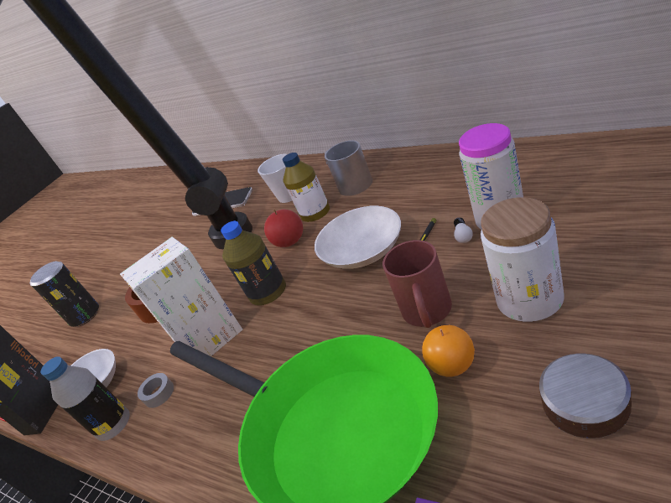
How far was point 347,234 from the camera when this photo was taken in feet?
3.046

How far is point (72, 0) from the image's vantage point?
1.248 meters

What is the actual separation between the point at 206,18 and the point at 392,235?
0.643 m

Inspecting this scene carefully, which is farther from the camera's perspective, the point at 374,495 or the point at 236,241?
the point at 236,241

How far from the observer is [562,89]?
0.896 meters

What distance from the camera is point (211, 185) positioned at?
38.58 inches

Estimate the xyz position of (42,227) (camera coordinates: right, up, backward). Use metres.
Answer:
(-0.841, 0.069, -1.504)

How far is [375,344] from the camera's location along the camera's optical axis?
0.670 m

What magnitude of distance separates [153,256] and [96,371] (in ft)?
0.892

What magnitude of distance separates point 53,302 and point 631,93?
1.078m

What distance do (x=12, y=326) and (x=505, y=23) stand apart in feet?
3.735

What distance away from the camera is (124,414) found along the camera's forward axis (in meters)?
0.772

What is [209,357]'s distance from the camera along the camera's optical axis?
28.57 inches

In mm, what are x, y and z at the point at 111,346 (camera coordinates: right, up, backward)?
(-401, -170, -936)

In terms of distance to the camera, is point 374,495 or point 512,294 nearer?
point 374,495

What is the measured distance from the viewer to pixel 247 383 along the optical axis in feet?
2.236

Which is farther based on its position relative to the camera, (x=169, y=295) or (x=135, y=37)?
(x=135, y=37)
